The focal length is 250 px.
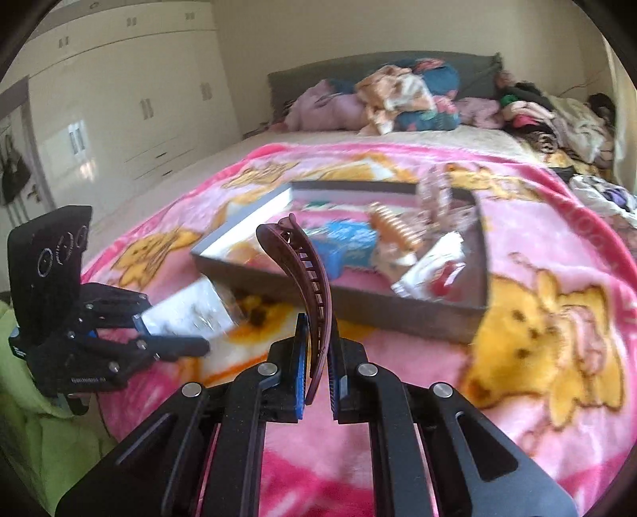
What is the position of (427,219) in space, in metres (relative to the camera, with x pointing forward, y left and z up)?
(0.210, -0.104, 0.039)

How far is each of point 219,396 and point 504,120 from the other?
1858 mm

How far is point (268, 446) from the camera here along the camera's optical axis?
0.128 metres

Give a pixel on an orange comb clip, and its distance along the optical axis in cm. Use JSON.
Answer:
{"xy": [393, 226], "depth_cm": 20.4}

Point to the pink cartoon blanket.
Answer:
(517, 358)

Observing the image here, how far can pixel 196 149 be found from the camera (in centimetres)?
227.0

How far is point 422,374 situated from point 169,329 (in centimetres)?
18.2

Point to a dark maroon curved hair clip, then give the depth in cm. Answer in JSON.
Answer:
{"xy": [302, 278], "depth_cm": 11.2}

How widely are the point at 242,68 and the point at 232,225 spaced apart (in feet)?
9.659

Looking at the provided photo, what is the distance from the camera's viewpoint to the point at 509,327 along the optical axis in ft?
0.491

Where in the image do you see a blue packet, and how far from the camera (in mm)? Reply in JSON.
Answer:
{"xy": [350, 242], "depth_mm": 280}

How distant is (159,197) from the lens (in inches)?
31.99

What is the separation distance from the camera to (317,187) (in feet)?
1.295

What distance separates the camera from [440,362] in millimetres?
148

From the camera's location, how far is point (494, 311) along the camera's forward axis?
16.7 centimetres

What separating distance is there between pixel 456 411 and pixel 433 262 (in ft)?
0.485

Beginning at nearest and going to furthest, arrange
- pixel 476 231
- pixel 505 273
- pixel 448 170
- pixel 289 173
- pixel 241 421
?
1. pixel 241 421
2. pixel 505 273
3. pixel 476 231
4. pixel 448 170
5. pixel 289 173

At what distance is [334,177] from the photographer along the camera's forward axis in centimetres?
49.5

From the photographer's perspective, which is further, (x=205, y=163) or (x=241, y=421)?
(x=205, y=163)

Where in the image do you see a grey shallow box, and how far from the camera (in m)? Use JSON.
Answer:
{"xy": [398, 306], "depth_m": 0.158}

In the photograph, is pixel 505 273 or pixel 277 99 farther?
pixel 277 99

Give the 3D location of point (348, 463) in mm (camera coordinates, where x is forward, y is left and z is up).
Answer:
(109, -20, -122)
